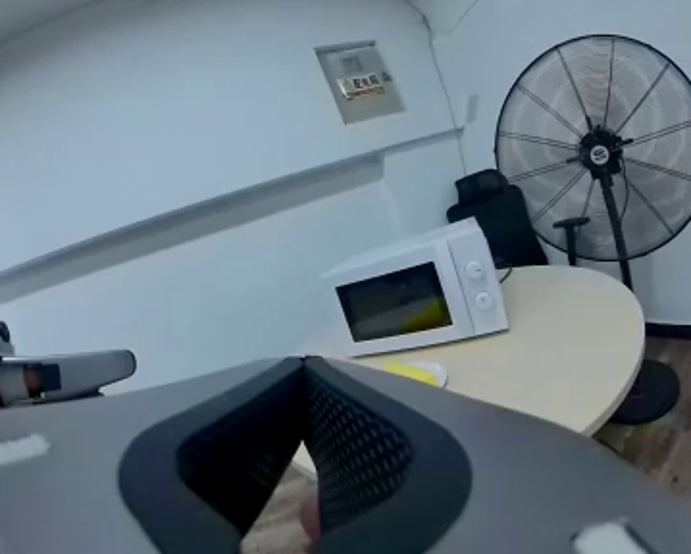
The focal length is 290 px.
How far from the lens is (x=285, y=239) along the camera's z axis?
5.292 feet

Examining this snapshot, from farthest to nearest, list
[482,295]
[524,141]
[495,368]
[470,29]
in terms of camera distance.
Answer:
[470,29] > [524,141] > [482,295] > [495,368]

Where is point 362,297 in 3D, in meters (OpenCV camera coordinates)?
(0.046, 0.054, 0.776)

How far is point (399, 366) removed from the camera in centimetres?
66.0

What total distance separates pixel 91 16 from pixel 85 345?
2.12 m

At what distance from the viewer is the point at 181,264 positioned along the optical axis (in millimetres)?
1459

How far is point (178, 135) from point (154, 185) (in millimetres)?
300

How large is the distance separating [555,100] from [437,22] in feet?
4.46

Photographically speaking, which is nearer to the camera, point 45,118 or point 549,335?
point 549,335

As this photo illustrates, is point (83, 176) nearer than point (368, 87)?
Yes

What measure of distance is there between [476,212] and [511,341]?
1240 millimetres

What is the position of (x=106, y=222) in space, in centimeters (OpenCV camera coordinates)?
(-121.7, -23.6, 118.1)

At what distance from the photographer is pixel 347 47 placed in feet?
4.99

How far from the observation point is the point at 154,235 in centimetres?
140.3

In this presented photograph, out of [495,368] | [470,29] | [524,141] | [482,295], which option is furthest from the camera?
[470,29]

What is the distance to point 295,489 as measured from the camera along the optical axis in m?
1.25

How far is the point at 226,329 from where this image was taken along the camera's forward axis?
1552 millimetres

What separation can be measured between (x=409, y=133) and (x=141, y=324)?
1.95 metres

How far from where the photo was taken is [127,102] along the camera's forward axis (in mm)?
1142

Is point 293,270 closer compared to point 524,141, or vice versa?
point 524,141

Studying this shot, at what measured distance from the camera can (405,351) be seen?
0.78 m

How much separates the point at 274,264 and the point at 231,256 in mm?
242

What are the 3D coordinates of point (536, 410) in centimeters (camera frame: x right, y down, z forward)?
(29.3, 21.4, 41.0)
